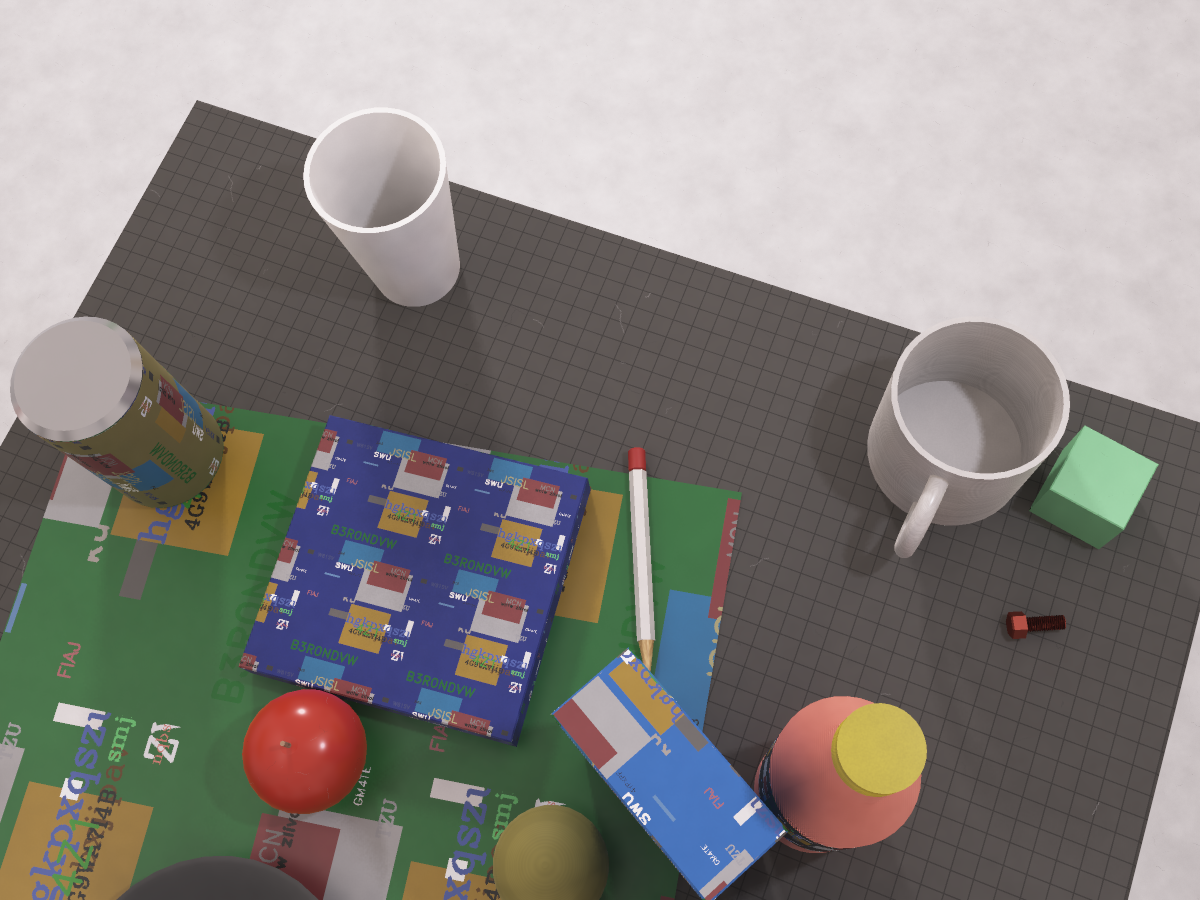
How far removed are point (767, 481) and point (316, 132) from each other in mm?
1362

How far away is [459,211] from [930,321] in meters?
1.08

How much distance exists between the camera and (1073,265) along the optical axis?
170.7cm

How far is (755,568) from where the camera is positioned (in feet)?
2.22

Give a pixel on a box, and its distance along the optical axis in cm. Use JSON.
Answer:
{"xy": [669, 775], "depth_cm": 46.7}

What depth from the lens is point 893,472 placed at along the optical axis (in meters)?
0.65

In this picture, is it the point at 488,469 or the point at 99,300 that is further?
the point at 99,300

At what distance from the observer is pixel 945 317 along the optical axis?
1.69 m

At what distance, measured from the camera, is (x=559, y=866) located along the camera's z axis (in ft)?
1.90

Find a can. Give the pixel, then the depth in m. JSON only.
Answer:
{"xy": [116, 412], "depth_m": 0.597}

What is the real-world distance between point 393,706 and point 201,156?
379 mm

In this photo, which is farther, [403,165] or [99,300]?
[99,300]

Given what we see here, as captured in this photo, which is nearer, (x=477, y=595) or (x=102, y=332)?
(x=102, y=332)

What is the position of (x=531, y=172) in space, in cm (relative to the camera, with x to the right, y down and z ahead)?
(-10.0, -40.5, 180.7)

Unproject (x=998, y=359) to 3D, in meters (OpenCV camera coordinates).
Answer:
(0.211, -0.048, 0.657)

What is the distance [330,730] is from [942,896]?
0.32 m

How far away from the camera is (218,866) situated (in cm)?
62.3

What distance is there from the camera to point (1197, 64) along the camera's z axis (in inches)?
70.80

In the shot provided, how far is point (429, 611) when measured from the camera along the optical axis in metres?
0.66
